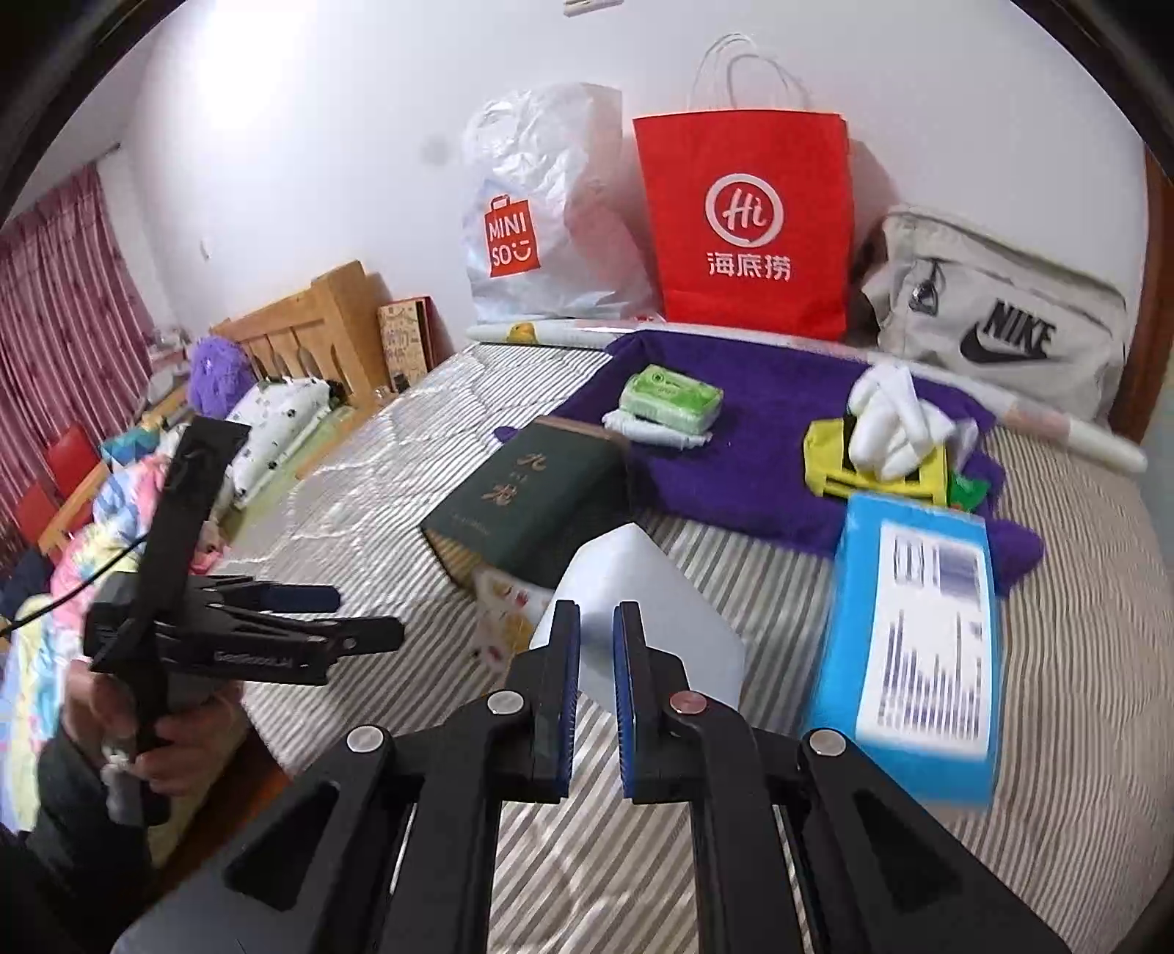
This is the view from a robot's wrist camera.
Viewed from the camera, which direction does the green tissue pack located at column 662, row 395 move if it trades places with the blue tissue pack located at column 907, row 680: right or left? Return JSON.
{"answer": "right"}
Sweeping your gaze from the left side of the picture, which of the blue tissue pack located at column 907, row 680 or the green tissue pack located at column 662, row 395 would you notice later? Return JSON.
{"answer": "the blue tissue pack"}
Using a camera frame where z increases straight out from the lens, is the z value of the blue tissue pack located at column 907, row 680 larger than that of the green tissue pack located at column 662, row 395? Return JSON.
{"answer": "no"}
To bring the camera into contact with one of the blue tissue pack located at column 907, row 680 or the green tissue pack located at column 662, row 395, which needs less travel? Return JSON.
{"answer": "the blue tissue pack"}
